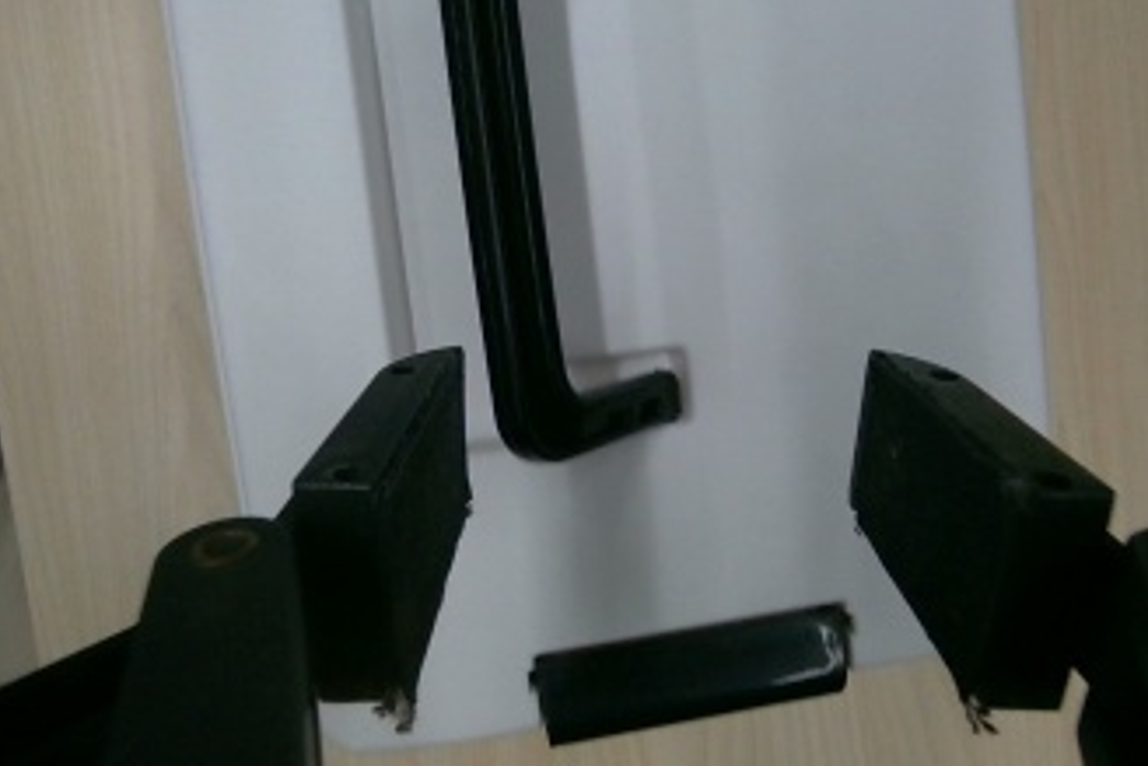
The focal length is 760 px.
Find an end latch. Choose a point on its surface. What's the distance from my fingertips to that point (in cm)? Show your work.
Where the fingertips would meet: pixel (646, 404), depth ≈ 11.2 cm
End latch: pixel (691, 669), depth ≈ 16.2 cm
Forward = object depth - fingertip depth = 16.2 - 11.2 = 5.0 cm
Right of the fingertips ≈ 1.4 cm
Down from the fingertips ≈ 6.0 cm
Distance = sqrt(forward^2 + right^2 + down^2) = sqrt(5.0^2 + 1.4^2 + 6.0^2) = 7.9 cm
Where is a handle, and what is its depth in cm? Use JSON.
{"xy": [502, 190], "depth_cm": 13.3}
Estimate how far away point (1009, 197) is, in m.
0.162
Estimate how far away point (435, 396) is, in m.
0.091
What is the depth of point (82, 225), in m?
0.278
